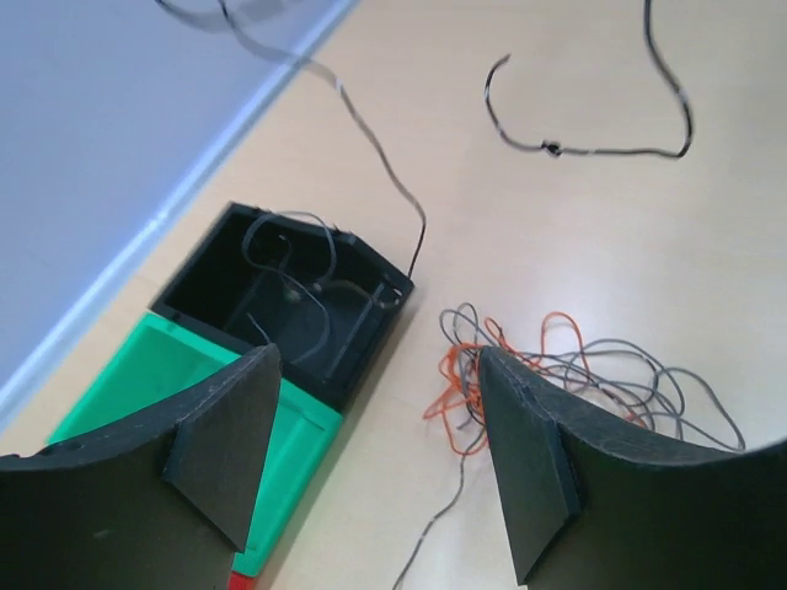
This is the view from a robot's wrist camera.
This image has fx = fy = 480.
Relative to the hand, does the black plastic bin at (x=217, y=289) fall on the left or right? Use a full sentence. Horizontally, the black plastic bin at (x=217, y=289) is offset from the gripper to the left.
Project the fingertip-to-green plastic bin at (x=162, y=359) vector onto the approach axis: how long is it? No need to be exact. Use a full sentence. The approach-axis offset between the TCP and the green plastic bin at (x=162, y=359) is 5 inches.
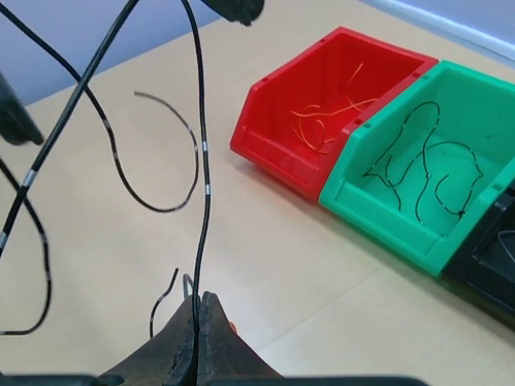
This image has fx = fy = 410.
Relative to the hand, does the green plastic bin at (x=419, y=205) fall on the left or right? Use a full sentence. Horizontally, the green plastic bin at (x=419, y=205) is offset from the gripper to the right.
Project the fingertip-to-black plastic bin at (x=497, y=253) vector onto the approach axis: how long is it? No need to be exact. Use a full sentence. The approach-axis offset between the TCP and the black plastic bin at (x=497, y=253) is 5 inches.
